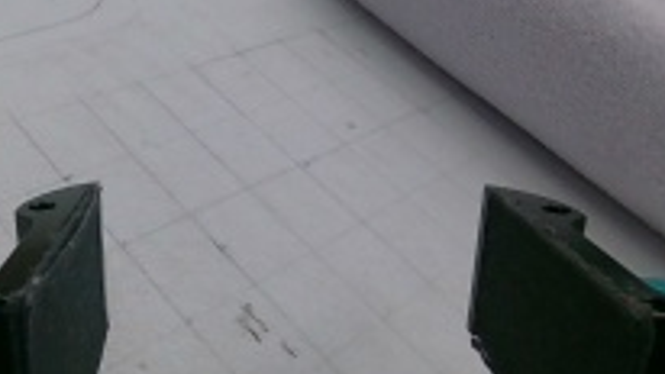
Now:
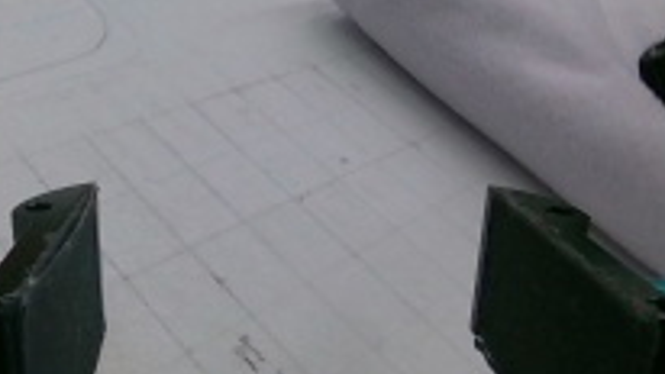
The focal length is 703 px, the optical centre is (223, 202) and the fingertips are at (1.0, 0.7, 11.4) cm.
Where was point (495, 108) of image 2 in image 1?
[504, 74]
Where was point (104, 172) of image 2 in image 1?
[101, 136]
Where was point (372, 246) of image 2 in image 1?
[381, 213]
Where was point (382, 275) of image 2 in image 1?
[391, 243]
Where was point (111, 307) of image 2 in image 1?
[109, 279]
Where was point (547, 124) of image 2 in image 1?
[555, 94]
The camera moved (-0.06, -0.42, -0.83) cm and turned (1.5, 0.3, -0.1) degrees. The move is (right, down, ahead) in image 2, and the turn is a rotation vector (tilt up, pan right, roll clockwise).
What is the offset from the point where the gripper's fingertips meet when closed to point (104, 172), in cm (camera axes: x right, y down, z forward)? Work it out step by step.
Match in image 1: (101, 136)
Lens distortion: small
Corrected for the turn = (101, 136) rotated by (-1.5, -0.3, 0.1) degrees = (98, 154)
Disparity in y = 154 - 172 = -18 px
Pixels from centre = 154 - 202 = -48 px
Depth = (focal length · move down - pixels from centre · move ahead) / disparity = (703 · (-0.42) - (-48) · (-0.83)) / (-18) = (-295.26 - 39.84) / (-18) = -335.1 / (-18) = 18.6 cm
Right of the camera = (x - centre x) · depth / focal length = (104 - 223) · 18.6 / 703 = -3.1 cm
Down from the camera = (y - centre y) · depth / focal length = (172 - 202) · 18.6 / 703 = -0.8 cm
From the fingertips = (right, down, depth) - fingertips = (-3.1, -0.8, 18.6) - (1.0, 0.7, 11.4) = (-4.1, -1.5, 7.2) cm
Between the fingers? no
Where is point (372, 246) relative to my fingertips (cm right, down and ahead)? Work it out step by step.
Match in image 1: (381, 213)
Lens distortion: small
Corrected for the turn = (381, 213) rotated by (-1.5, -0.3, 0.1) degrees = (377, 232)
Disparity in y = 232 - 246 = -14 px
Pixels from centre = 232 - 202 = 30 px
Depth = (focal length · move down - pixels from centre · move ahead) / disparity = (703 · (-0.42) - 30 · (-0.83)) / (-14) = (-295.26 - (-24.9)) / (-14) = -270.36 / (-14) = 19.3 cm
Right of the camera = (x - centre x) · depth / focal length = (372 - 223) · 19.3 / 703 = 4.1 cm
Down from the camera = (y - centre y) · depth / focal length = (246 - 202) · 19.3 / 703 = 1.2 cm
From the fingertips = (right, down, depth) - fingertips = (4.1, 1.2, 19.3) - (1.0, 0.7, 11.4) = (3.1, 0.5, 7.9) cm
Between the fingers? no
